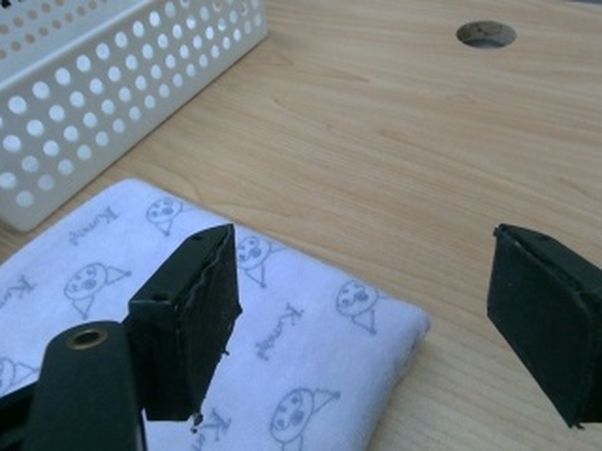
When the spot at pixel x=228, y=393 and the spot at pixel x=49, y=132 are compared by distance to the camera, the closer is the spot at pixel x=228, y=393.
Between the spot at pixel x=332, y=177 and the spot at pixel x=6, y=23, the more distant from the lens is the spot at pixel x=6, y=23.
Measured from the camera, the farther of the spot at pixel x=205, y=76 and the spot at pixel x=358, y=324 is the spot at pixel x=205, y=76.
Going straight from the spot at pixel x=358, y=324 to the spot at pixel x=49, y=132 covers 8.4 inches.
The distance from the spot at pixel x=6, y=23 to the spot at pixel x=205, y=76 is 7.9 inches.
